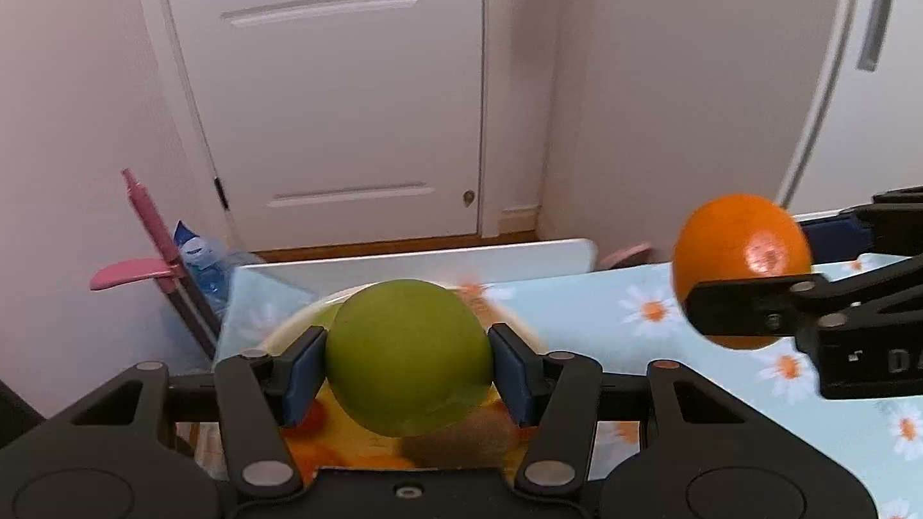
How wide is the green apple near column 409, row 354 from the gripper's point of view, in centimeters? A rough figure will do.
5 centimeters

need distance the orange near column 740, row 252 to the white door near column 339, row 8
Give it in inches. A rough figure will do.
42 inches

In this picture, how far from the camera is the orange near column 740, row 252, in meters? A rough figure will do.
0.13 meters

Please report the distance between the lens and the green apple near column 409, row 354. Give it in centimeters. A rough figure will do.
12 centimeters

